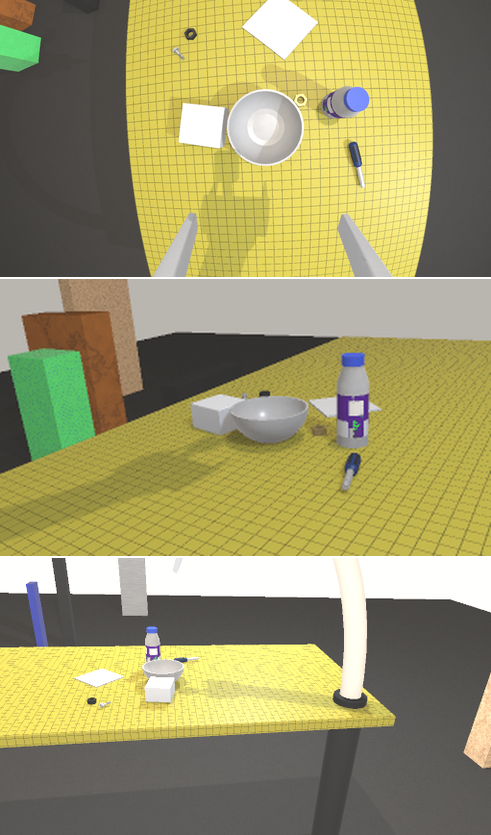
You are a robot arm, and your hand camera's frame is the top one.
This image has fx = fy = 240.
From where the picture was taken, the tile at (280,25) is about 0.387m away.
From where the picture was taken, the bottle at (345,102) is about 0.276m away.
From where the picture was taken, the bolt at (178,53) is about 0.403m away.
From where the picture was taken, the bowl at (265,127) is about 0.400m away.
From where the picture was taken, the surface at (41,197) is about 1.230m away.
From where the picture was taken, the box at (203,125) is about 0.373m away.
